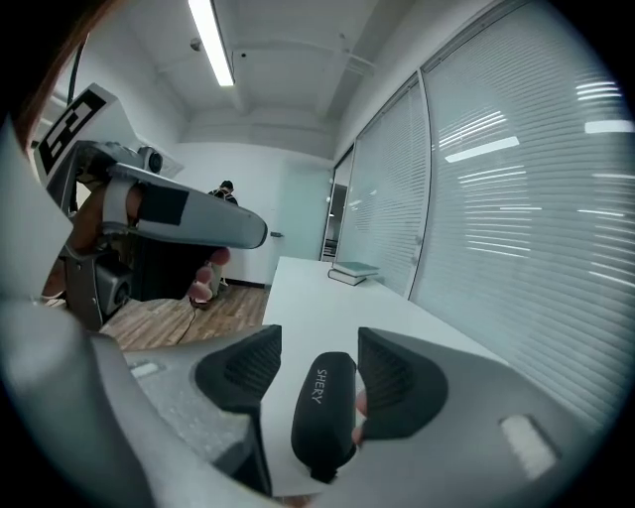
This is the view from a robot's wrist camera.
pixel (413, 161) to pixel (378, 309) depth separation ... 19.4cm
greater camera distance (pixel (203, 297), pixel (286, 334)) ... pixel (286, 334)
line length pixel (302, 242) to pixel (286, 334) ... 229.2cm
